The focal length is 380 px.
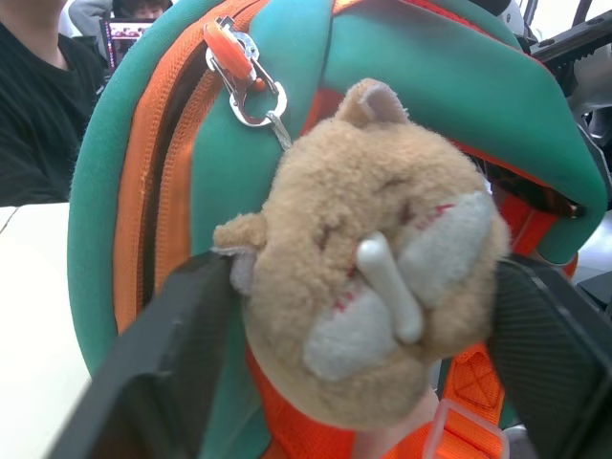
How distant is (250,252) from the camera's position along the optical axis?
87 mm

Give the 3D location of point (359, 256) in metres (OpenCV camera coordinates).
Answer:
(0.011, 0.005, 0.080)

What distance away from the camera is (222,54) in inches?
3.81

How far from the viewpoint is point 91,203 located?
0.337 ft

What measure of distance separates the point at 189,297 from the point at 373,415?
0.05m

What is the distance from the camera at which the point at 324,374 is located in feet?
0.27

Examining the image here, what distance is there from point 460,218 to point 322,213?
3.0cm

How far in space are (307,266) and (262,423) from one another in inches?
2.65

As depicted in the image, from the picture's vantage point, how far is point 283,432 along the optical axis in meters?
0.12

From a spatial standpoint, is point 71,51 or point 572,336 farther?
point 71,51

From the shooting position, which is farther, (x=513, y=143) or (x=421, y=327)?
(x=513, y=143)

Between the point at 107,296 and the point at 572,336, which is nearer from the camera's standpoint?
the point at 572,336

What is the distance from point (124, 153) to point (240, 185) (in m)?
0.03

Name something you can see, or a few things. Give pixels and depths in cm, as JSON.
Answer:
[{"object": "small tan plush toy", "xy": [373, 287], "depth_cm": 8.1}]

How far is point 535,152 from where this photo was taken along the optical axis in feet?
0.40

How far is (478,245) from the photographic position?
0.269 ft

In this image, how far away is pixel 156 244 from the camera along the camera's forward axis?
10.2 centimetres

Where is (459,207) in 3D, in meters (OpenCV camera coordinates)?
(0.034, -0.005, 0.082)
